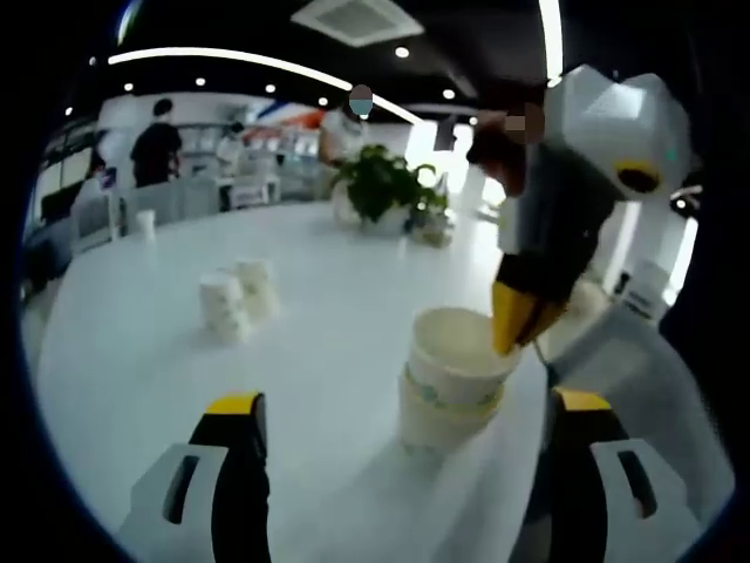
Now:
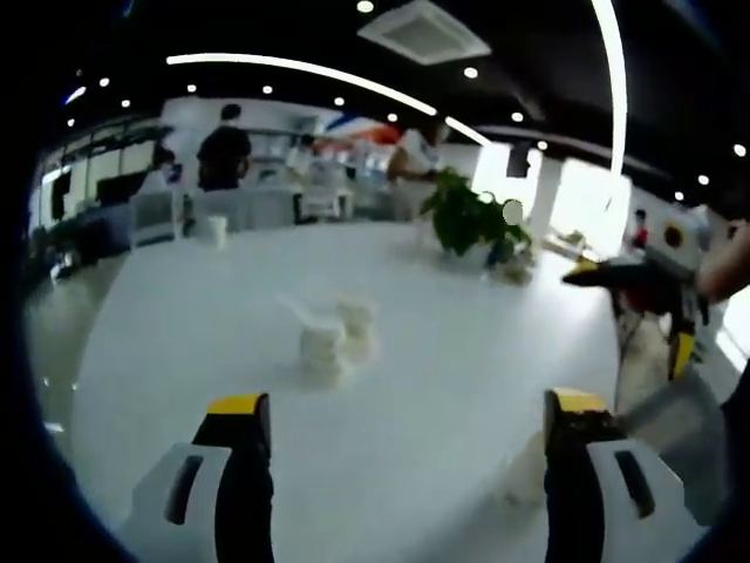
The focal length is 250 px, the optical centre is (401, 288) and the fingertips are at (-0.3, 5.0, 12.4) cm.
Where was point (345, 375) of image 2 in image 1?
[249, 337]
